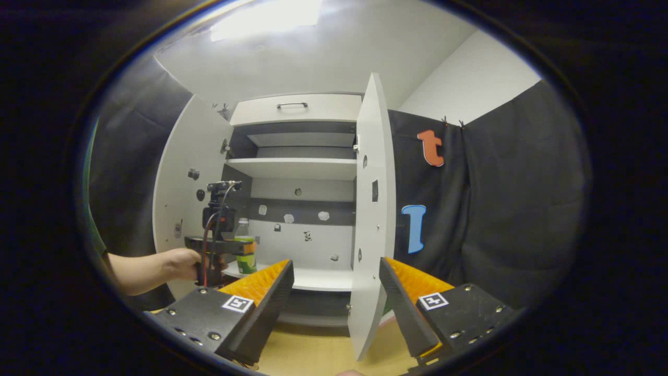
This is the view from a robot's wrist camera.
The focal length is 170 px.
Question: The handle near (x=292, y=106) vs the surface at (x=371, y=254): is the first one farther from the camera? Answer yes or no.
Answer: yes

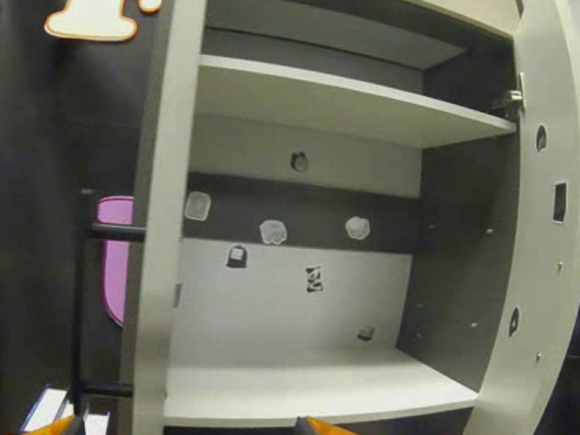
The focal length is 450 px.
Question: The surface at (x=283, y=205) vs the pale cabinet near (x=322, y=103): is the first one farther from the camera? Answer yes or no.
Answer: yes

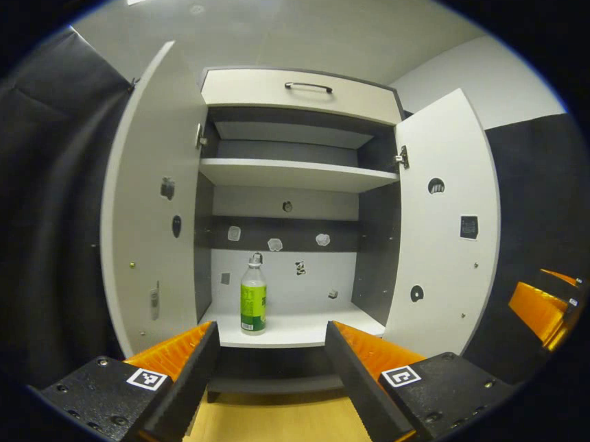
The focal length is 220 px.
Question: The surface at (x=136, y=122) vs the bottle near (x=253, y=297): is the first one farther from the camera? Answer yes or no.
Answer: no

